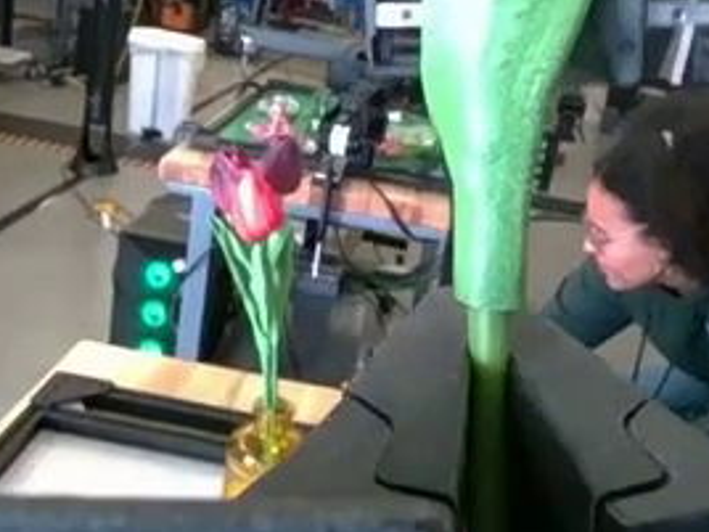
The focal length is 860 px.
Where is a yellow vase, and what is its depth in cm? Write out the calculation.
Location: (250, 445)
Edges: (224, 476), (292, 408)
Size in the image = √((292 - 224)² + (476 - 408)²) = 96 px
Actual size ≈ 7.4 cm
Distance from the camera = focal length · actual size / size in the image = 860 · 7.4 / 96 = 66.3 cm
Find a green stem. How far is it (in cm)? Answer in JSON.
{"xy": [490, 324], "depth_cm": 8.9}
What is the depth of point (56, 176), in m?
4.09
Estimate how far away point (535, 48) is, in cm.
8.5
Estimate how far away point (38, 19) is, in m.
5.41
